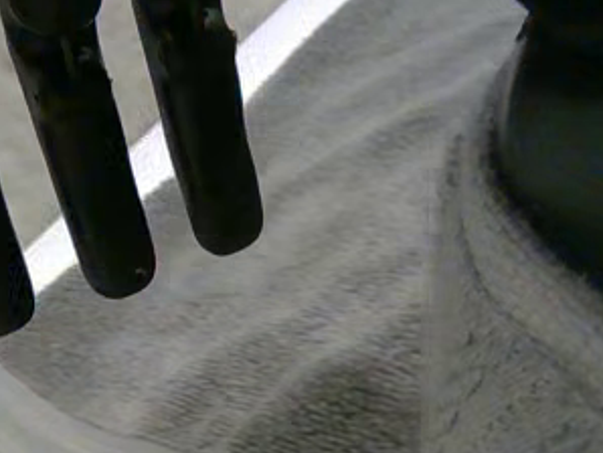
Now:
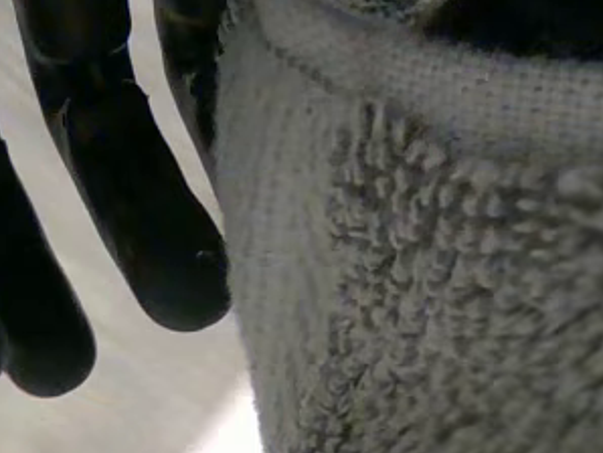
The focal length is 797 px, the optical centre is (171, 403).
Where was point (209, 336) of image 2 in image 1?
out of view
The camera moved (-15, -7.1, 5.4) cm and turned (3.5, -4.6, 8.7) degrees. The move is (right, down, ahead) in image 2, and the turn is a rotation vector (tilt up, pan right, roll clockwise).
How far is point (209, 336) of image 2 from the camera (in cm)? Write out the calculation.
In image 1: out of view, so can't triangulate
Depth ≈ 62.3 cm
